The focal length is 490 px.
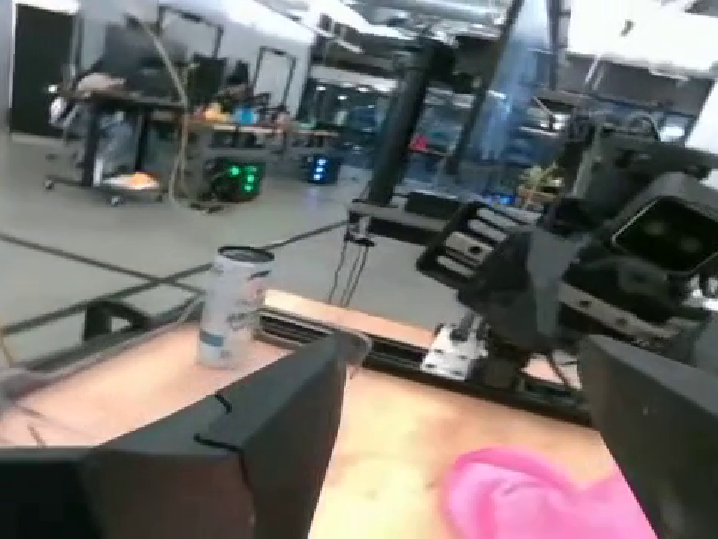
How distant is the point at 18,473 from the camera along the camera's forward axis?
3.6cm

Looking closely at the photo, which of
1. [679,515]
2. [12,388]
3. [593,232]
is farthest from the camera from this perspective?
[12,388]

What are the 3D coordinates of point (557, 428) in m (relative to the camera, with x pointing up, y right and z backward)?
(-0.193, 0.241, -0.565)

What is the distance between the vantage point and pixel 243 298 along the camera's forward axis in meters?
0.50

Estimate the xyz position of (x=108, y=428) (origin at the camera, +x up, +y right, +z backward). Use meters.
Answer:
(-0.135, -0.211, -0.427)

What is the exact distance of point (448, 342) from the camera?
58.5 cm

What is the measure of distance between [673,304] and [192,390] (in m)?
0.44

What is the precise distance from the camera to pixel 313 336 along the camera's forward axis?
624 millimetres

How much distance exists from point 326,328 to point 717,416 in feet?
1.98

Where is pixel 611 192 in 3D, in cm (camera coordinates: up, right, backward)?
(3.9, 12.6, -23.2)

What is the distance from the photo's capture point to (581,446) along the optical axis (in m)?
0.54

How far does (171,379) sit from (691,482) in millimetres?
513

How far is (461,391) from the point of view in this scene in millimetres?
594

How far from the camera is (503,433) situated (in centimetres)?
53.8

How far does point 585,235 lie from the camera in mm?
231

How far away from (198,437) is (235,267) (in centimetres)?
44.0

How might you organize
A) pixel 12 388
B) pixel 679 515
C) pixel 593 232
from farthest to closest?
pixel 12 388 → pixel 593 232 → pixel 679 515

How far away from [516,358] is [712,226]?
1.262 ft

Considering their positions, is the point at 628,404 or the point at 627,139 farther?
the point at 627,139

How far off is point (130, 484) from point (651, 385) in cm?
7.5

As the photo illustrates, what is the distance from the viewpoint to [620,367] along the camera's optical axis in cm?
8.4

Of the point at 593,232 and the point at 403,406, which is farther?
the point at 403,406

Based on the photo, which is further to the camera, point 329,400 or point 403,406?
point 403,406
